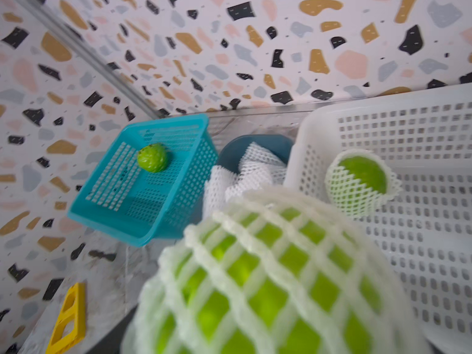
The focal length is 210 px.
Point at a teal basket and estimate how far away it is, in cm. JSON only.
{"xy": [134, 204], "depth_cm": 56.5}
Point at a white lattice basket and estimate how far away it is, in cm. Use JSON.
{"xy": [466, 234], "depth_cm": 23.7}
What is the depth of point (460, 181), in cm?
26.4
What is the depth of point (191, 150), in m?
0.38
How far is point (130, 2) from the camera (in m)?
0.43
